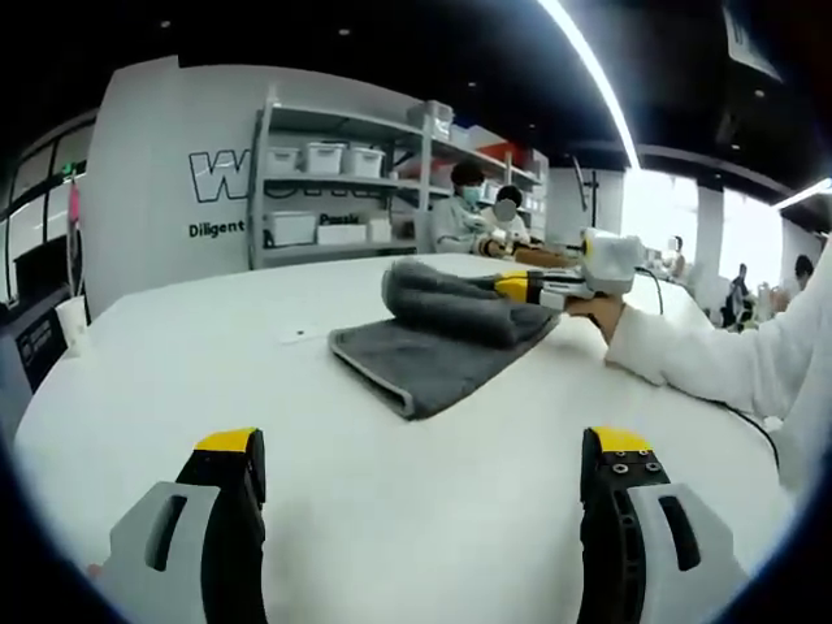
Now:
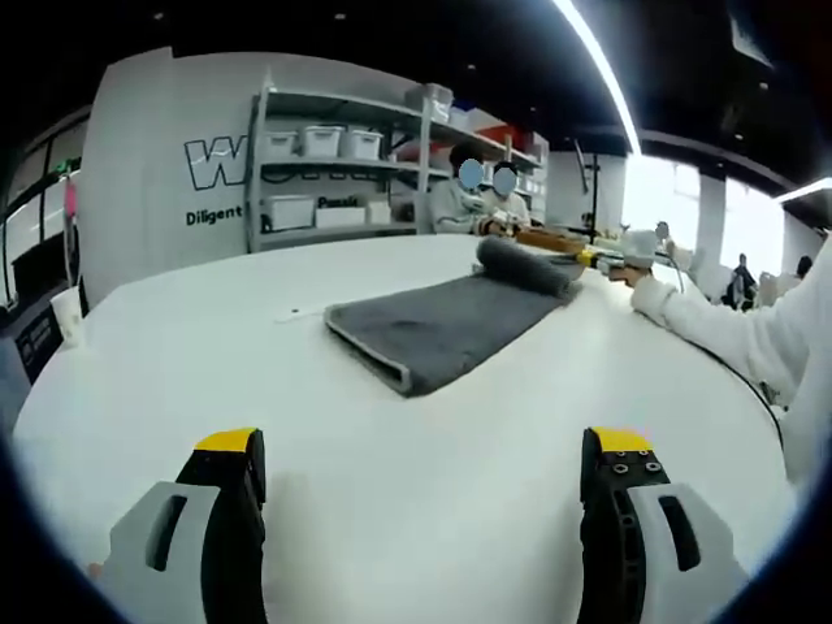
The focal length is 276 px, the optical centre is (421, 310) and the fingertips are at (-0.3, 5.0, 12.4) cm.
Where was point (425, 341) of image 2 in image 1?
[426, 366]
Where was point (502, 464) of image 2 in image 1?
[501, 485]
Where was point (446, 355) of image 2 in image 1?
[446, 380]
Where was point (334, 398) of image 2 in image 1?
[339, 421]
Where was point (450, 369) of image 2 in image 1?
[450, 394]
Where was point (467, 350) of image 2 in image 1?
[466, 375]
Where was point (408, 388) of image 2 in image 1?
[411, 412]
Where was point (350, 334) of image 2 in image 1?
[354, 359]
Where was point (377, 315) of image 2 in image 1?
[380, 340]
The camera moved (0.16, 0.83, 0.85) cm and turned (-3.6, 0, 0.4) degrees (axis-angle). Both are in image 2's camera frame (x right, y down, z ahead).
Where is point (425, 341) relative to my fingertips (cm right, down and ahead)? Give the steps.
Match in image 1: (426, 366)
Lens distortion: small
Corrected for the turn = (426, 366) rotated by (3.6, 0, -0.4) degrees = (426, 348)
Parallax in y = 348 − 341 = 7 px, too small to triangulate
Depth ≈ 25.5 cm
Right of the camera = (x − centre x) × depth ÷ focal length = (425 − 421) × 25.5 ÷ 276 = 0.4 cm
Down from the camera = (y − centre y) × depth ÷ focal length = (341 − 310) × 25.5 ÷ 276 = 2.9 cm
From the fingertips = (right, down, depth) − fingertips = (0.4, 2.9, 25.5) − (-0.3, 5.0, 12.4) = (0.7, -2.1, 13.1) cm
Between the fingers? no
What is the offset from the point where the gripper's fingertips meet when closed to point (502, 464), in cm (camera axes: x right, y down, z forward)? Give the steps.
Match in image 1: (501, 485)
Lens distortion: too large to triangulate
Depth ≈ 13.5 cm
Right of the camera ≈ 4.6 cm
Down from the camera ≈ 8.8 cm
From the fingertips = (right, down, depth) − fingertips = (4.6, 8.8, 13.5) − (-0.3, 5.0, 12.4) = (4.9, 3.8, 1.1) cm
Between the fingers? no
